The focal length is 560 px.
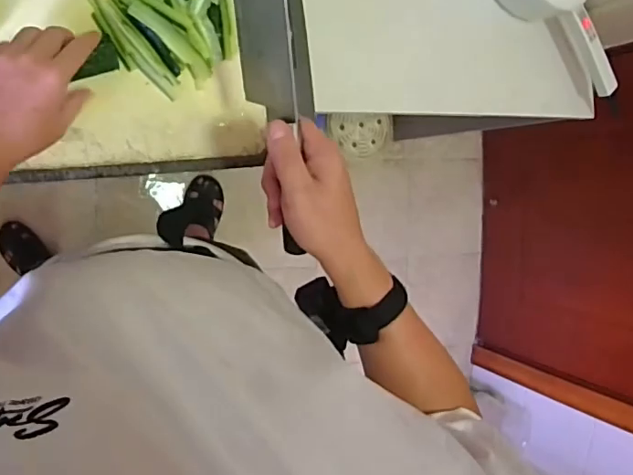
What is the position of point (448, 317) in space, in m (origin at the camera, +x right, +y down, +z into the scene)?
(0.428, 0.258, 1.745)

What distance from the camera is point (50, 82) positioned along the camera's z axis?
38.9cm

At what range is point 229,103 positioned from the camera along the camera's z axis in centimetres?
54.8

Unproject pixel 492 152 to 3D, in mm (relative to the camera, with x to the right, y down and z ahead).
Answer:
(579, -251, 1746)

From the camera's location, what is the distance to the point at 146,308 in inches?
14.59

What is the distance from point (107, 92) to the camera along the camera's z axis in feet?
1.614

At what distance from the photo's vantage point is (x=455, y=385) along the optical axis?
1.621 ft

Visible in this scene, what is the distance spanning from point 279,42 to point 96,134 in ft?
0.676

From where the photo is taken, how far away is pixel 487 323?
167.4cm

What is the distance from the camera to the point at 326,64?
0.762 metres

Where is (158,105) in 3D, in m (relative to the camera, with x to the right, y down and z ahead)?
(-0.152, -0.128, 0.516)

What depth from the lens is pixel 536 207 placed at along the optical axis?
63.80 inches

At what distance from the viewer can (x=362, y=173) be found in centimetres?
156.1
